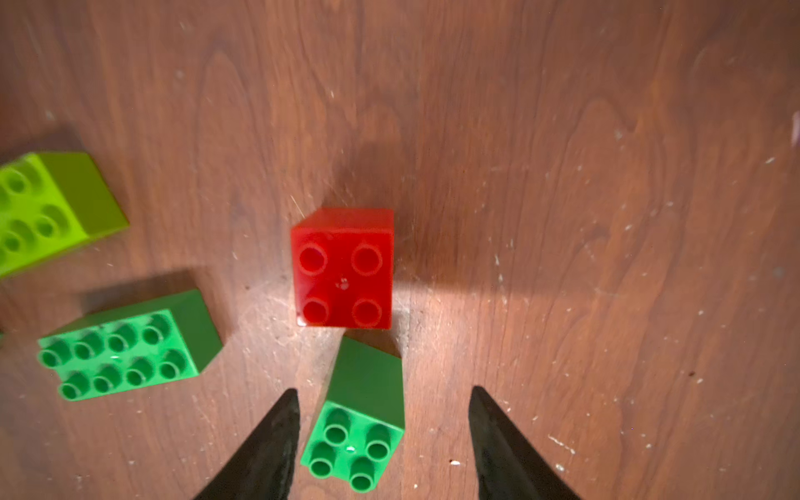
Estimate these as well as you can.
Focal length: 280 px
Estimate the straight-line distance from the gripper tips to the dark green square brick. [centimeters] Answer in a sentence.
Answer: I'd put it at 1.8 cm.
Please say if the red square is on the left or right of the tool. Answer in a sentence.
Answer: That's left.
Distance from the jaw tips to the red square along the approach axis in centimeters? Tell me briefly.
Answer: 1.1 cm.
